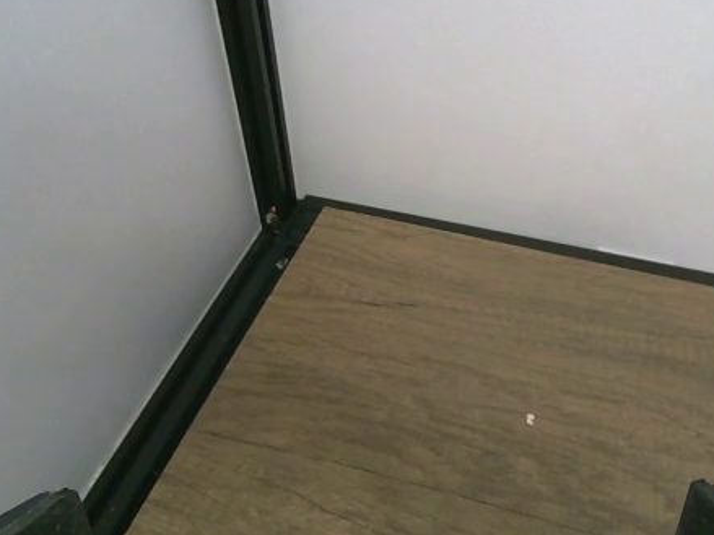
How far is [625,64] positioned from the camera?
1.426 feet

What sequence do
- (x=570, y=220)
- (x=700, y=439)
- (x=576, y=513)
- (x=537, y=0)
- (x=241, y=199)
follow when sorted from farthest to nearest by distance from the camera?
1. (x=241, y=199)
2. (x=570, y=220)
3. (x=537, y=0)
4. (x=700, y=439)
5. (x=576, y=513)

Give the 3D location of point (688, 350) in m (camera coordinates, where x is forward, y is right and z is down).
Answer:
(0.447, 0.240, 0.060)

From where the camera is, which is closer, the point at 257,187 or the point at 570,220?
the point at 570,220

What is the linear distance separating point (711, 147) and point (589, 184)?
9.1 cm

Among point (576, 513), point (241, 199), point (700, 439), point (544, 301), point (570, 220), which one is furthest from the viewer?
point (241, 199)

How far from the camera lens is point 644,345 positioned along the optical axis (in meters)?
0.453

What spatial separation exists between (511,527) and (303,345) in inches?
7.59

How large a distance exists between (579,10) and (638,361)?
244mm

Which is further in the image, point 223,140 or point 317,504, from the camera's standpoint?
point 223,140

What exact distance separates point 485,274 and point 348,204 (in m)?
0.158

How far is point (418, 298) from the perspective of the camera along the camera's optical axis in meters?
0.498

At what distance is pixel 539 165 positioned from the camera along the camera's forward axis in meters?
0.511

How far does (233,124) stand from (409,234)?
0.576ft

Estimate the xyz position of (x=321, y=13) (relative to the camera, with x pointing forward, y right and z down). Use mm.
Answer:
(493, -27, -192)

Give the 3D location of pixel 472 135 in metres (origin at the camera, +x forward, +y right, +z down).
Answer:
(0.515, 0.093, -0.106)

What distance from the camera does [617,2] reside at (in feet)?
1.348

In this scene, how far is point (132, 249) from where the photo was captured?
450mm

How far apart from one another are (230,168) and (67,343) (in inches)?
8.44

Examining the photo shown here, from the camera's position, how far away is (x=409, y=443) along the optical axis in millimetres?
408

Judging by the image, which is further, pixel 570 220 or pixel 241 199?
pixel 241 199

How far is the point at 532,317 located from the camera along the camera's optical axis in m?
0.477

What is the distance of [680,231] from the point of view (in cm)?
50.4
